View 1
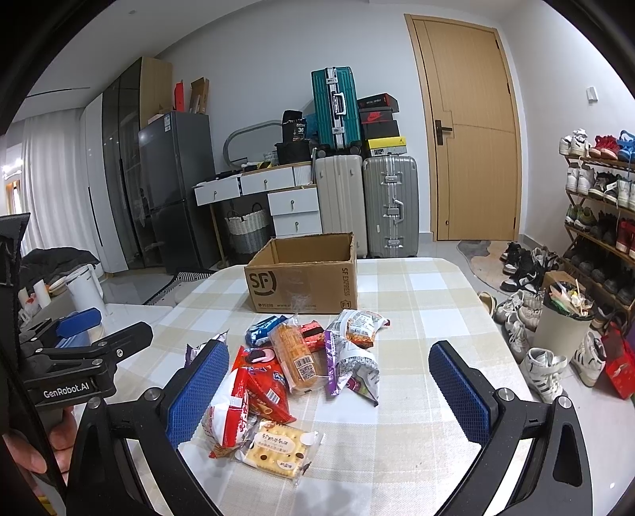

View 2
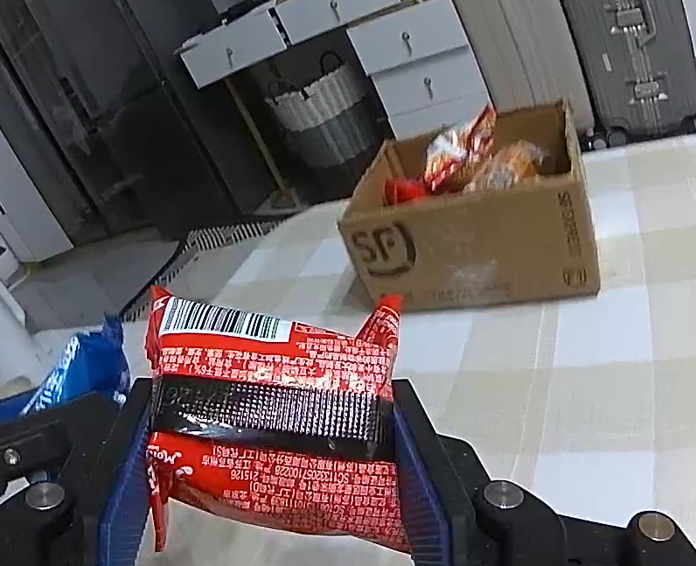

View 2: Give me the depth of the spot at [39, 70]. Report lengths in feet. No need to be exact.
8
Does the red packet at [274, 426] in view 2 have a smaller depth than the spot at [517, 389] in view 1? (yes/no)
yes
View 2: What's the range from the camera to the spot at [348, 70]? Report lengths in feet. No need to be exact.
7
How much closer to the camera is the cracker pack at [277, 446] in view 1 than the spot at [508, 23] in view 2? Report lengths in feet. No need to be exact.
4
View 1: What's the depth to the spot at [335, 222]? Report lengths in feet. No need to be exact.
6
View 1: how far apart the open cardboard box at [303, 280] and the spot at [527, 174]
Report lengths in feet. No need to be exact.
10
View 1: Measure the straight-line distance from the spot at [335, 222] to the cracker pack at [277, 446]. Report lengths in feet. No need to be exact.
6
